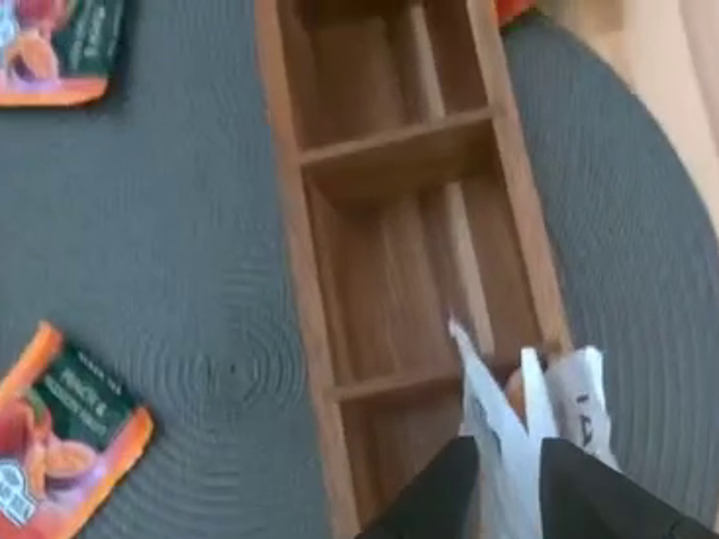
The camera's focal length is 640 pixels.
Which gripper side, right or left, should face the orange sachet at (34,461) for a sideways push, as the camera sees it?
left
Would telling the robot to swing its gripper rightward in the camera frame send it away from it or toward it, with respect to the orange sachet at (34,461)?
away from it
